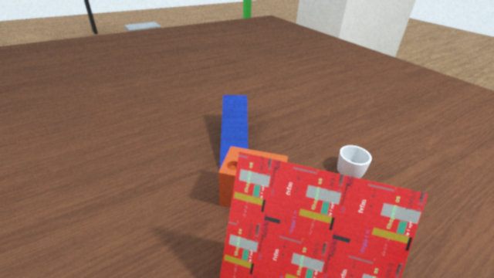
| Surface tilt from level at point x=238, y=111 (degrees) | 21 degrees |
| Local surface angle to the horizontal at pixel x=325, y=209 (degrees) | 66 degrees |
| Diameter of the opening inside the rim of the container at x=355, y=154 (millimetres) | 40 mm |
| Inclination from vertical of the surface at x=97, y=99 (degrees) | 90 degrees |
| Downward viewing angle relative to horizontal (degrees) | 36 degrees |
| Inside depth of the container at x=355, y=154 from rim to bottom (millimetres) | 26 mm |
